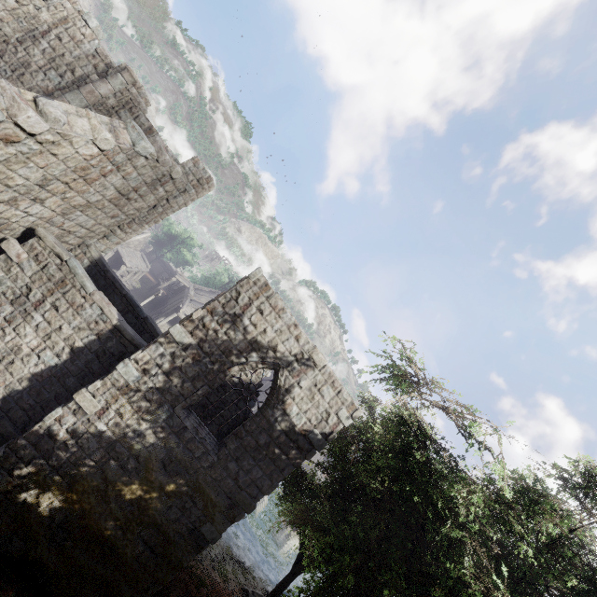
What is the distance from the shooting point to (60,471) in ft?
27.0

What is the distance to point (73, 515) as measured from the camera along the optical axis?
8.29 m

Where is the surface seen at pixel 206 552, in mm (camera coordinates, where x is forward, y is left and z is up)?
(16188, 4983, -13785)

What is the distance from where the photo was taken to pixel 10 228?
9.01m

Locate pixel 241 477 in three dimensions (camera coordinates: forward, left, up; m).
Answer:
(9.33, 1.79, -5.58)

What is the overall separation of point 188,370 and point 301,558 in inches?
426

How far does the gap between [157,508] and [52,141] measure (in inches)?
403

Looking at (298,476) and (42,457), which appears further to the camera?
(298,476)

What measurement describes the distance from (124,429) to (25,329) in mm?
4417

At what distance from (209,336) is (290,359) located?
2.67 meters

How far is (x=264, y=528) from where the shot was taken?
29.2 m

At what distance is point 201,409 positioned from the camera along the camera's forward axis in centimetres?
1438

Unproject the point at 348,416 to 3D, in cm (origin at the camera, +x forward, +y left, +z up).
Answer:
(1011, -169, -400)

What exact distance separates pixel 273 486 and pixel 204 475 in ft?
7.22

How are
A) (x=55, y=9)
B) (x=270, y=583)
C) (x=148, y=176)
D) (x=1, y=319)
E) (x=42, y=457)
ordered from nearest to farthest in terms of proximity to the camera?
(x=42, y=457), (x=1, y=319), (x=148, y=176), (x=55, y=9), (x=270, y=583)

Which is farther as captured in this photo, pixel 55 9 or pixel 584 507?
pixel 55 9

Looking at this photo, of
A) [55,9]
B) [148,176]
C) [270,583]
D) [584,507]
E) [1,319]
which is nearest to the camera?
[584,507]

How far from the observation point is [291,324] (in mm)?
9734

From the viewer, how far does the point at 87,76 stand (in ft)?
43.4

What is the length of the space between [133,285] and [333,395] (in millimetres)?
39748

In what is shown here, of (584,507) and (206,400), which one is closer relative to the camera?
(584,507)

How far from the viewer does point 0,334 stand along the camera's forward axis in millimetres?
9016

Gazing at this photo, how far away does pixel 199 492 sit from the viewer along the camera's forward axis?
904cm
